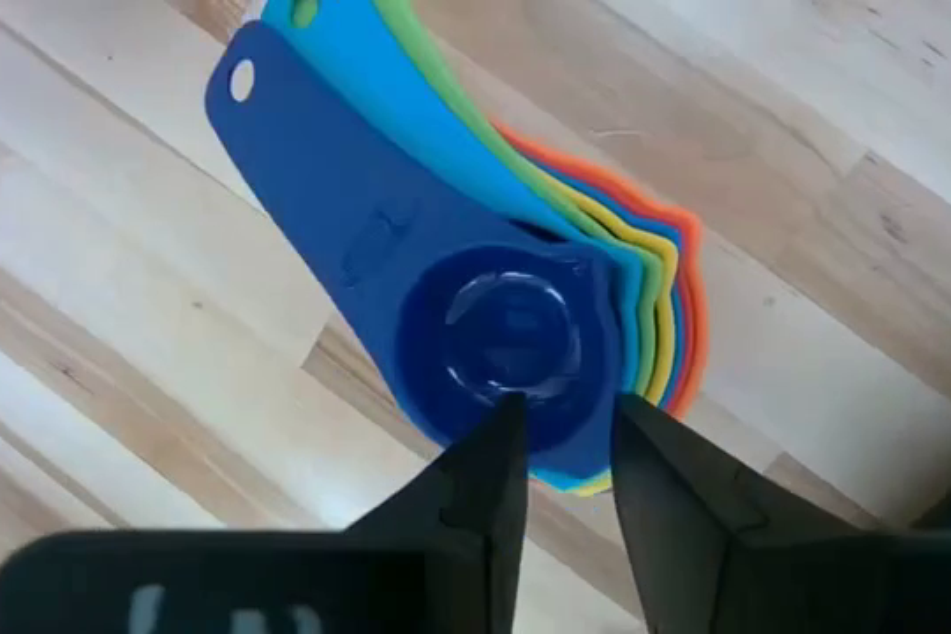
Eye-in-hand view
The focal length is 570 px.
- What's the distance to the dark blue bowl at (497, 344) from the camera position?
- 12.7 cm
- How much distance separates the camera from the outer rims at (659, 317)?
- 11.6 cm
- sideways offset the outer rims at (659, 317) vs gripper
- Right 1.8 cm
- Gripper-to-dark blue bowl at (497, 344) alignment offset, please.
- Left 1.5 cm, then up 0.7 cm
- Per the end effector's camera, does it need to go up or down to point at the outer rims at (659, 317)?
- Up
